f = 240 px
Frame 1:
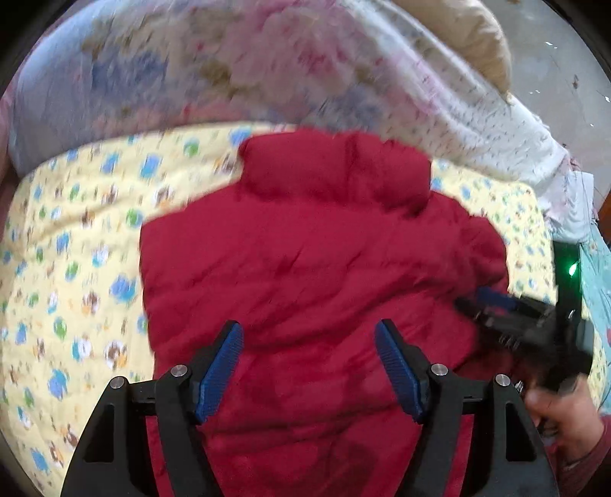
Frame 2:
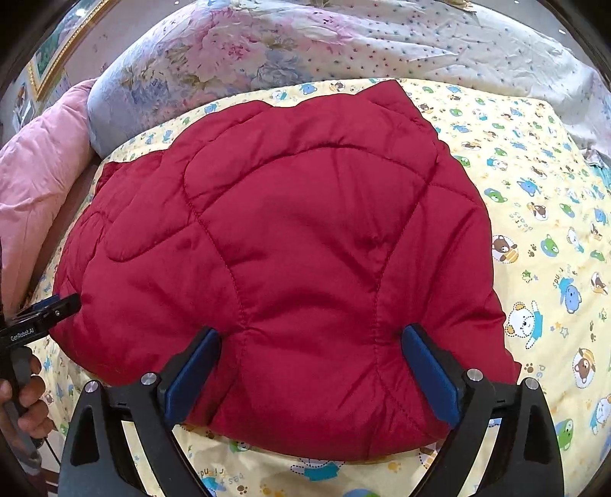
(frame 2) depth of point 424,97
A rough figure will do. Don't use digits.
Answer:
thirty centimetres
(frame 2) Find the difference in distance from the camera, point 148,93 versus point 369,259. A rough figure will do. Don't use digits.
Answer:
twenty-eight centimetres
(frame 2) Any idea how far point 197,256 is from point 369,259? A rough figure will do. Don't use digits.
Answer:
eight centimetres
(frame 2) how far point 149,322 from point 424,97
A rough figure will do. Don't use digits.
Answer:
forty-seven centimetres
